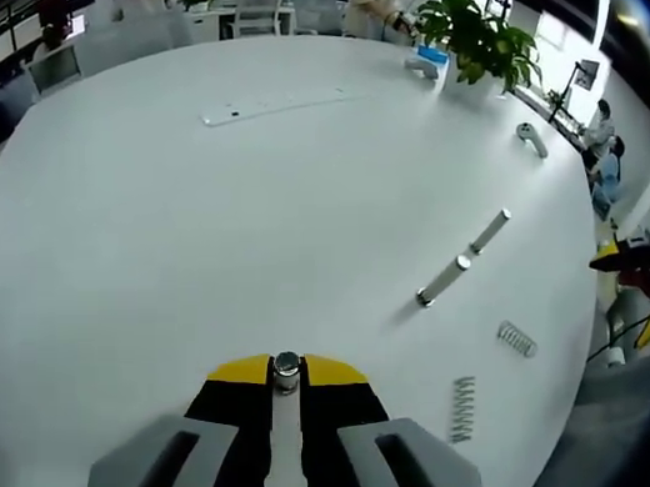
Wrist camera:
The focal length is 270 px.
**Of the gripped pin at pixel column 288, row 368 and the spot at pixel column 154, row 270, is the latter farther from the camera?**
yep

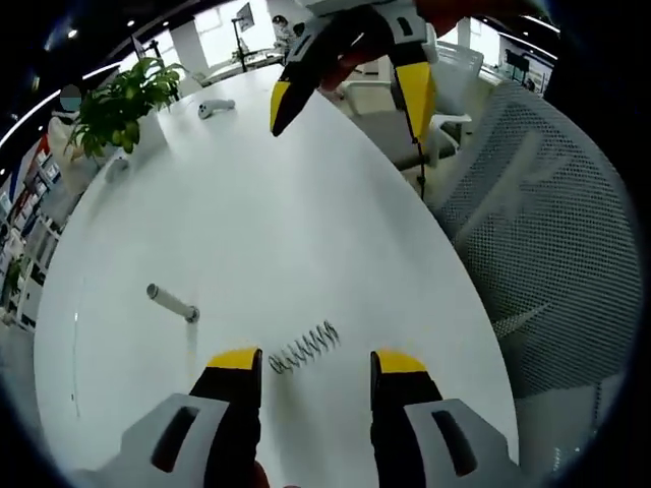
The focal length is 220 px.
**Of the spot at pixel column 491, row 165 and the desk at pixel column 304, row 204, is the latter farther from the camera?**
yep

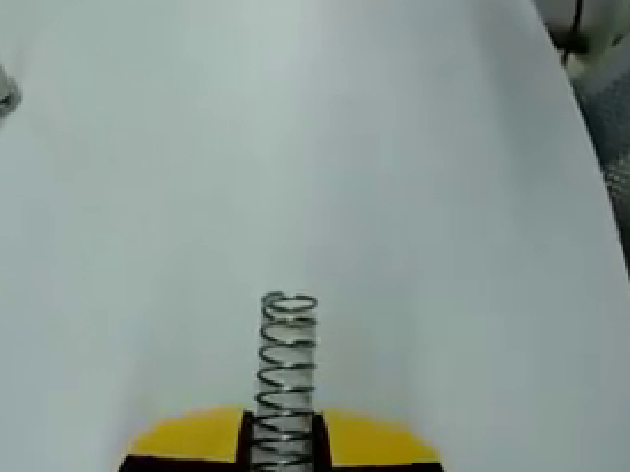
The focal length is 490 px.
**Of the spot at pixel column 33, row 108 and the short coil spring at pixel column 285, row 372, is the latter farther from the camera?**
nope

